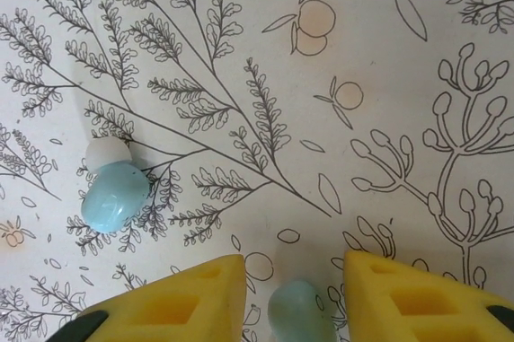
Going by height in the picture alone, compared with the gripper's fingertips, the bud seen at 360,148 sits higher.
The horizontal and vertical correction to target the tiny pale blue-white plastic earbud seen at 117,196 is 0.048 meters left and 0.017 meters up.
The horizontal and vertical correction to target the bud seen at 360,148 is 0.016 meters right and 0.032 meters up.
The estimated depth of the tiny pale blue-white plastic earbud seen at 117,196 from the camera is 0.095 meters.
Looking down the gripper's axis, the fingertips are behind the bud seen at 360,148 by 0.009 meters.
